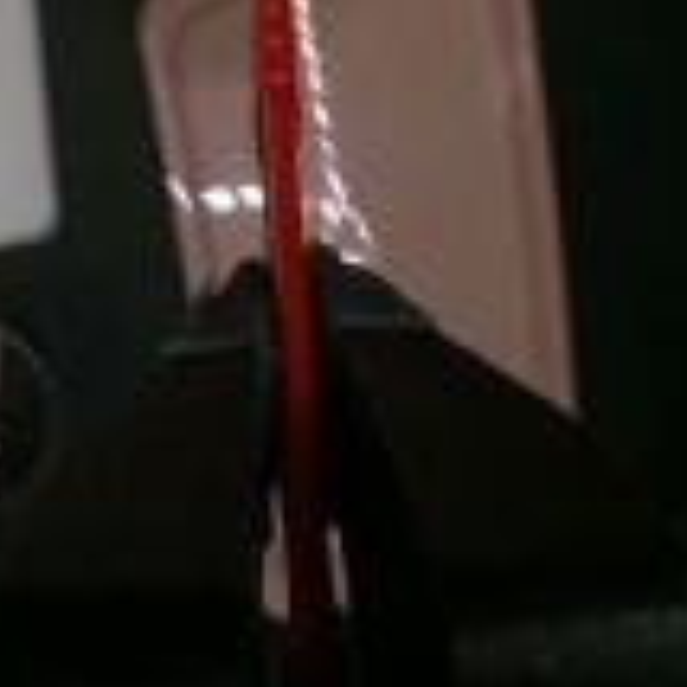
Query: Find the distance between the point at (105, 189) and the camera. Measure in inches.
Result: 14.7 inches
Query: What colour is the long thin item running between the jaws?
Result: Red
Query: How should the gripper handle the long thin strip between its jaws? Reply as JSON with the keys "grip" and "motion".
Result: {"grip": "gentle but firm", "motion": "slow and steady, without twisting it"}
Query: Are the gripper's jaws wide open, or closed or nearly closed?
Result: Closed or nearly closed
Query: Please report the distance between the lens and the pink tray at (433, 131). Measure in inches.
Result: 15.6 inches
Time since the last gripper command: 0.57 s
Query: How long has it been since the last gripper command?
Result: 0.57 s
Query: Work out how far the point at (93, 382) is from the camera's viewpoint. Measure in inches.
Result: 15.2 inches
